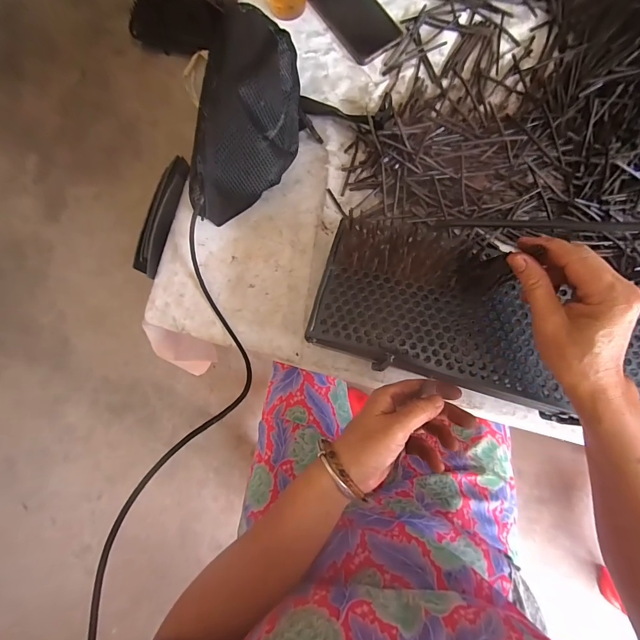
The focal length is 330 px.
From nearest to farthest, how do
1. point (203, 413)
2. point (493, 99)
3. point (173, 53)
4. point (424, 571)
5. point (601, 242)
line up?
point (424, 571) → point (601, 242) → point (493, 99) → point (203, 413) → point (173, 53)

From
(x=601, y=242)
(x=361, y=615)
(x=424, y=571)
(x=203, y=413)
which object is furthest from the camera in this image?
(x=203, y=413)

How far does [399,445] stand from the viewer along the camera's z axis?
0.278 meters

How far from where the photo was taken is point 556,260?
244mm

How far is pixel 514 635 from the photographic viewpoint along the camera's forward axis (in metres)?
0.230

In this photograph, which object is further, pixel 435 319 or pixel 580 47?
pixel 580 47

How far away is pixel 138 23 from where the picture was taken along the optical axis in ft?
3.712

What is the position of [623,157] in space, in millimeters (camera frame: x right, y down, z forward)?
(384, -206, 413)

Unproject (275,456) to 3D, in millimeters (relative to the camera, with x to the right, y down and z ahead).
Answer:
(-60, 185, 454)

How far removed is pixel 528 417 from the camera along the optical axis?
0.404 metres

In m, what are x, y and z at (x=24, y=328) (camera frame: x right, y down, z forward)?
(-0.961, 0.026, 1.098)

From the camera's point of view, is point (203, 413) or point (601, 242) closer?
point (601, 242)

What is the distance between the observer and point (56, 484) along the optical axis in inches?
39.37

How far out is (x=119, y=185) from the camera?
3.838 ft

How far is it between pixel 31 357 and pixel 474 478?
1330 mm

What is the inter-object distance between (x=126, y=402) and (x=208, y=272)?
821mm

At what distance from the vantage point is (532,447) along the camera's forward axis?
967mm

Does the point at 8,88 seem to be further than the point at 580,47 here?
Yes

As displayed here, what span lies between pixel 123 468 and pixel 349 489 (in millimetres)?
1006

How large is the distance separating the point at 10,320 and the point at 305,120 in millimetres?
1198

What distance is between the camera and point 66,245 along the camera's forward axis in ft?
3.724

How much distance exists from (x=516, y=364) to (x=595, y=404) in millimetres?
81

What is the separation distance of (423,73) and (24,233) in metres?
1.303
